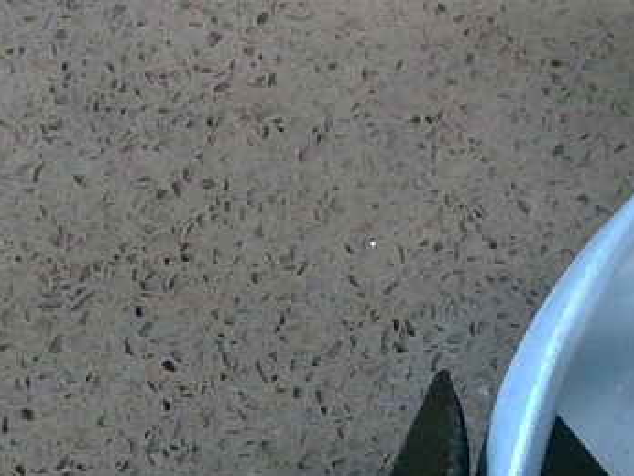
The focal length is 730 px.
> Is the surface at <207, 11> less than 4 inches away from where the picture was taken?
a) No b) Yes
a
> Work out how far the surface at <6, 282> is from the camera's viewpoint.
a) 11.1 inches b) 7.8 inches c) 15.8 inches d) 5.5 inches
d
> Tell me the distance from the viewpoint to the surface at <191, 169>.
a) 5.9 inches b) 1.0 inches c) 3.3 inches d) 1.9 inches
a
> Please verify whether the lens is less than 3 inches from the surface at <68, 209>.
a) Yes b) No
b
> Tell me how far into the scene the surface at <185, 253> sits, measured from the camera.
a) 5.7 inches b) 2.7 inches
a
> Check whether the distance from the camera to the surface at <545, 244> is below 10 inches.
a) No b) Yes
b
